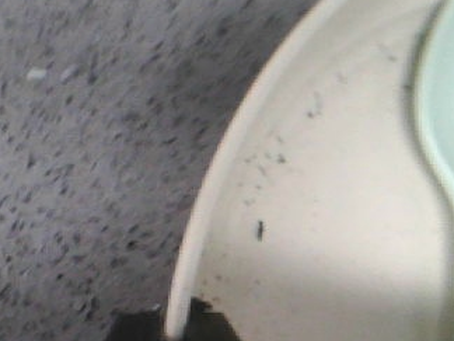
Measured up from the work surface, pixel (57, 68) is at 0.000 m.
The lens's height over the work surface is 0.187 m.
